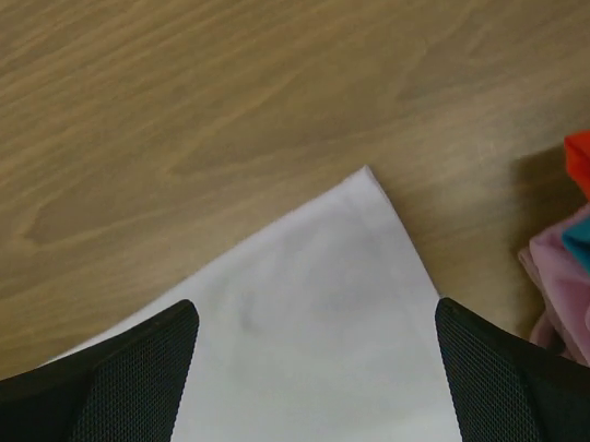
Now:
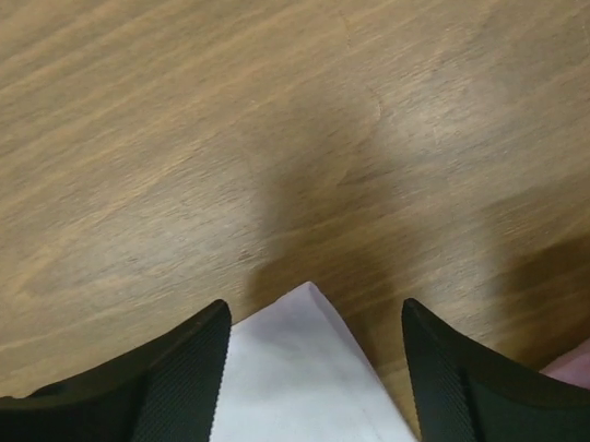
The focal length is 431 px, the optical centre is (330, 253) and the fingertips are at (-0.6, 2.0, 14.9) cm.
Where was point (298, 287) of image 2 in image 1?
[362, 172]
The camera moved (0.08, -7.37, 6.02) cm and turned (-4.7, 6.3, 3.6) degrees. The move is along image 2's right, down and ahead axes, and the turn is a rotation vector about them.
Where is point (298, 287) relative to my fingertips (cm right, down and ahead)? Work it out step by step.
In image 1: (362, 172)
Lens distortion: small
Without the rotation = (362, 172) rotated by (4.7, -6.3, -3.6) degrees = (308, 134)
Shift in y = 134 − 287 = -153 px
Pixels from centre = 134 − 253 = -119 px
Depth = (focal length × move down − pixels from centre × move ahead) / shift = (431 × (-7.37) − (-119) × 6.02) / (-153) = (-3176.47 − (-716.38)) / (-153) = -2460.09 / (-153) = 16.1 cm
Right of the camera = (x − centre x) × depth / focal length = (298 − 330) × 16.1 / 431 = -1.2 cm
Down from the camera = (y − centre y) × depth / focal length = (287 − 253) × 16.1 / 431 = 1.3 cm
Offset = (right, down, depth) − fingertips = (-1.2, 1.3, 16.1) − (-0.6, 2.0, 14.9) = (-0.6, -0.7, 1.2) cm
Between the fingers? maybe
